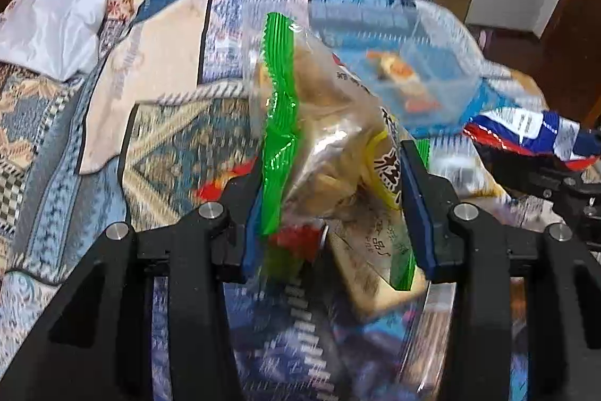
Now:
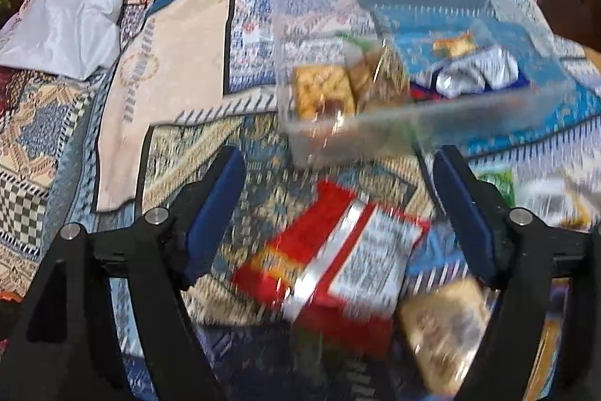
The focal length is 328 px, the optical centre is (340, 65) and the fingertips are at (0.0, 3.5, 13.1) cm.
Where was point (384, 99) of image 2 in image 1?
[324, 89]
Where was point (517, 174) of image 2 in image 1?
[433, 153]
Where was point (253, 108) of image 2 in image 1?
[221, 94]
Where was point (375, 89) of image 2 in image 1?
[318, 82]
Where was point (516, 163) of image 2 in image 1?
[433, 147]
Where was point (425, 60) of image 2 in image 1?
[361, 68]
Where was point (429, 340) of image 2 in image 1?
[354, 261]
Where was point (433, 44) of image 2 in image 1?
[367, 56]
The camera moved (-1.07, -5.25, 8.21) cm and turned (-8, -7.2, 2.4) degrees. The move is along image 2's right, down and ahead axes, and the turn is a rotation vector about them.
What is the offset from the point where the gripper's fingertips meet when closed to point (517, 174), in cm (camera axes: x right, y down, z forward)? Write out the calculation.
Same point in image 1: (433, 153)
Lens distortion: too large to triangulate
Depth ≈ 24.3 cm
Right of the camera ≈ 15.4 cm
Down from the camera ≈ 9.4 cm
From the fingertips = (right, down, depth) - fingertips = (15.4, 9.4, 24.3) - (0.0, 3.5, 13.1) = (15.4, 5.9, 11.2) cm
Between the fingers? no
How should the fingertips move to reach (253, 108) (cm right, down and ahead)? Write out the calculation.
Same point in image 1: (221, 94)
Lens distortion: small
Without the rotation = (221, 94) rotated by (8, 7.2, -2.4) degrees = (267, 52)
Shift in y = 52 - 108 = -56 px
Pixels from centre = 52 - 65 = -13 px
Depth = (focal length · move down - pixels from centre · move ahead) / shift = (328 · (-5.25) - (-13) · 8.21) / (-56) = (-1722 - (-106.73)) / (-56) = -1615.27 / (-56) = 28.8 cm
Right of the camera ≈ -7.9 cm
Down from the camera ≈ 3.9 cm
From the fingertips = (right, down, depth) - fingertips = (-7.9, 3.9, 28.8) - (0.0, 3.5, 13.1) = (-7.9, 0.4, 15.7) cm
Between the fingers? no
